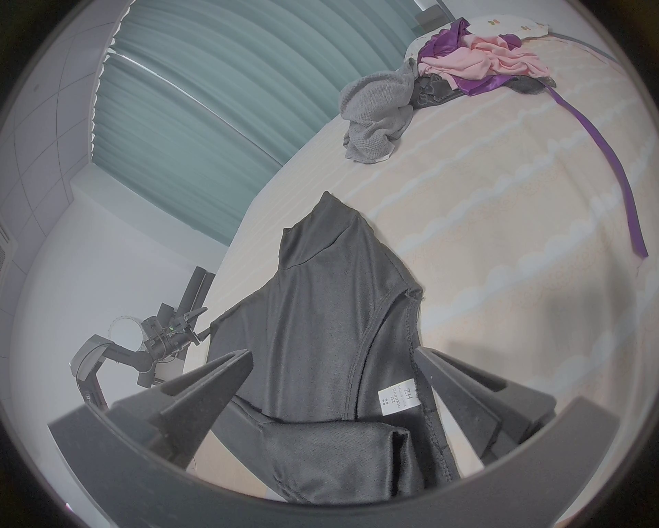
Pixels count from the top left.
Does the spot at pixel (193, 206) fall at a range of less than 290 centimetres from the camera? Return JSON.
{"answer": true}
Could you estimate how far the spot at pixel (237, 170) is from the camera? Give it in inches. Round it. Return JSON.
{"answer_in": 57}
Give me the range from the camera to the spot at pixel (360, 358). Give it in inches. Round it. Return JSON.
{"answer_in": 6}
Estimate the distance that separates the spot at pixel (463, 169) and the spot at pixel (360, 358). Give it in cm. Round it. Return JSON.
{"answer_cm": 22}
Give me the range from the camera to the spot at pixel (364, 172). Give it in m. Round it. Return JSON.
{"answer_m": 0.30}
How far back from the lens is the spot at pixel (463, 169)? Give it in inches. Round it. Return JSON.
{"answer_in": 6}
